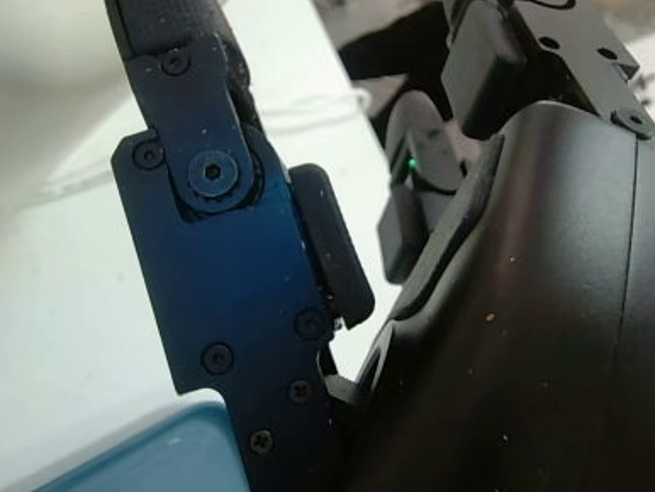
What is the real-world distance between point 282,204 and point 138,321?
0.777ft

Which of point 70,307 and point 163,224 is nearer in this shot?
point 163,224

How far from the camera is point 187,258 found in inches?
2.87

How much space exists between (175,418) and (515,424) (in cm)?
26.1

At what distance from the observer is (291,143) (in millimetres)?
416

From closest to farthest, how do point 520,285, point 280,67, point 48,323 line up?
point 520,285 → point 48,323 → point 280,67

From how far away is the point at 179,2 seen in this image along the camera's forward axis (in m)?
0.077

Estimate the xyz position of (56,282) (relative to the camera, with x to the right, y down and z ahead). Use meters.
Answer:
(-0.132, 0.017, 0.262)

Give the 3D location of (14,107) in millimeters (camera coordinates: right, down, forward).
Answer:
(-72, -32, 122)

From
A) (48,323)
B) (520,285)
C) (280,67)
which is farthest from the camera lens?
(280,67)

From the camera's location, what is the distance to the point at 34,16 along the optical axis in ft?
0.348

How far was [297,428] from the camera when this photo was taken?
0.070m

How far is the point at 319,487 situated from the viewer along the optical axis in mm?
69

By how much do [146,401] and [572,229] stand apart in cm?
26.3

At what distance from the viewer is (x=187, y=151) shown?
0.073 m

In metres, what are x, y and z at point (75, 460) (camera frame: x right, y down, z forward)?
(-0.114, 0.097, 0.246)

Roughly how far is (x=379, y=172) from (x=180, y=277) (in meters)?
0.445

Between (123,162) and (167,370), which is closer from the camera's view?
(123,162)

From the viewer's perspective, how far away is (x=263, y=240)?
0.241 ft

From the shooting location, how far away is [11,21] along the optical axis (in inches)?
4.08

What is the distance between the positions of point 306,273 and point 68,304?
22.9 centimetres

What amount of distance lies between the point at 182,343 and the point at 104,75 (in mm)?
83

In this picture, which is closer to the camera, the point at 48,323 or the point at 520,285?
the point at 520,285
